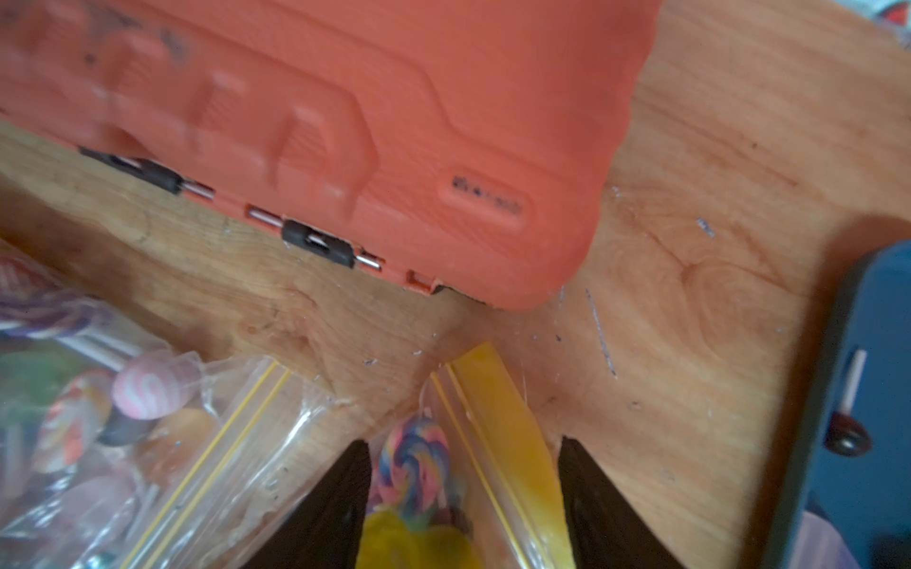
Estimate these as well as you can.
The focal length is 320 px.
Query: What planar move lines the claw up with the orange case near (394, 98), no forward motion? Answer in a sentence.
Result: Pointing the fingers straight at the orange case near (394, 98) calls for a shift of 0.017 meters to the left and 0.089 meters up.
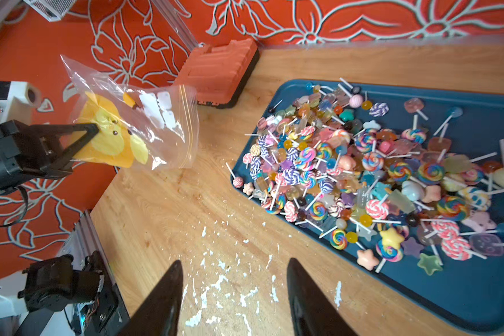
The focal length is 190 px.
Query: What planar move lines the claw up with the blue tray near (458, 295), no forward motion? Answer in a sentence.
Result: Pointing the fingers straight at the blue tray near (458, 295) calls for a shift of 0.238 meters to the right and 0.127 meters down.
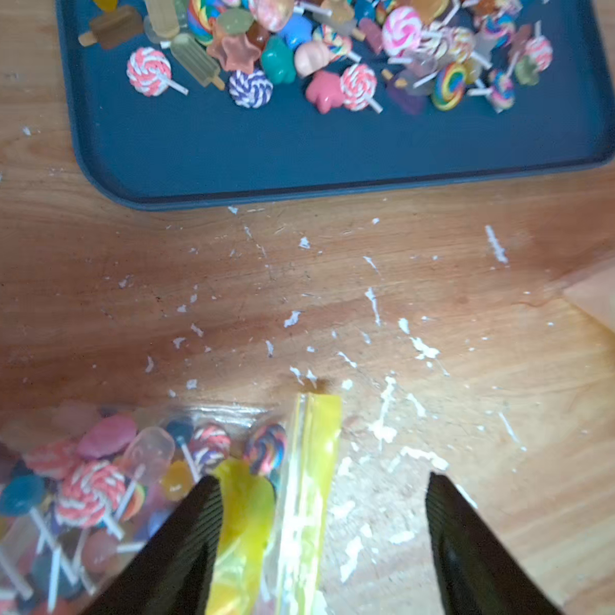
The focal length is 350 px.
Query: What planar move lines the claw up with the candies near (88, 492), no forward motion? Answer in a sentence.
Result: Pointing the fingers straight at the candies near (88, 492) calls for a shift of 0.097 meters to the left and 0.045 meters down.
